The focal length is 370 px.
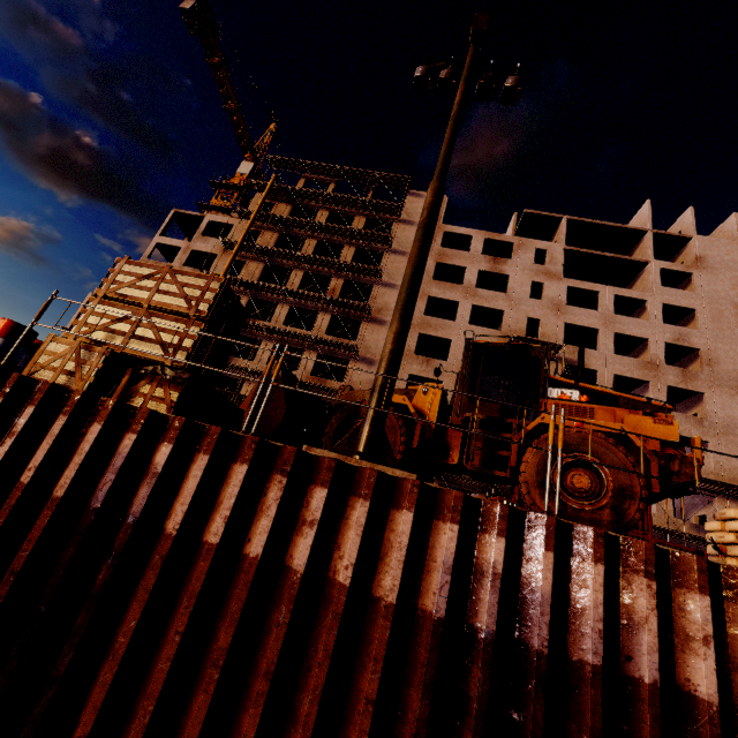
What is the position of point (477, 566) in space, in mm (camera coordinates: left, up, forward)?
(-1168, -2120, 3955)

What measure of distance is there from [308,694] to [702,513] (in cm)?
3545

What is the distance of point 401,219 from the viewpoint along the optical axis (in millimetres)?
37625

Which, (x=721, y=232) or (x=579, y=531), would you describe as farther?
(x=721, y=232)

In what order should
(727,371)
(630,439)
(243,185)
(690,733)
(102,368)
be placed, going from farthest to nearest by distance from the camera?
(243,185)
(727,371)
(630,439)
(102,368)
(690,733)

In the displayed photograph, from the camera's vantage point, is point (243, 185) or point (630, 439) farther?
point (243, 185)

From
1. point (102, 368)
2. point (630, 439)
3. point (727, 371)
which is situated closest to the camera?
point (102, 368)

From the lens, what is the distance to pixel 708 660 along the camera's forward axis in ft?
11.4

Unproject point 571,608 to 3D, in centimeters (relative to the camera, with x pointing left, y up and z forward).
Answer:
(-208, -246, 379)

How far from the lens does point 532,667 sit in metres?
3.52

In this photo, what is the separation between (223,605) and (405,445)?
441cm

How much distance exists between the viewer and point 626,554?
13.0 feet

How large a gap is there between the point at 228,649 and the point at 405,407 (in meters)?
5.94

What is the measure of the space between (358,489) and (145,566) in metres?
2.48

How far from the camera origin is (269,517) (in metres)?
4.14

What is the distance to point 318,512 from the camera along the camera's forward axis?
414 cm

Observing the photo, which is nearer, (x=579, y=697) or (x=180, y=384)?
(x=579, y=697)

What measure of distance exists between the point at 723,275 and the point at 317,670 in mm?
45649

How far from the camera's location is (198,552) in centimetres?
410

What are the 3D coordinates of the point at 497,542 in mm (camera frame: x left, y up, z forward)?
(-1375, -1856, 3947)

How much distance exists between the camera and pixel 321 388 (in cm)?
2936

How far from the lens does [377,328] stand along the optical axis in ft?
107

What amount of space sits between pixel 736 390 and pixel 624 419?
32430 millimetres
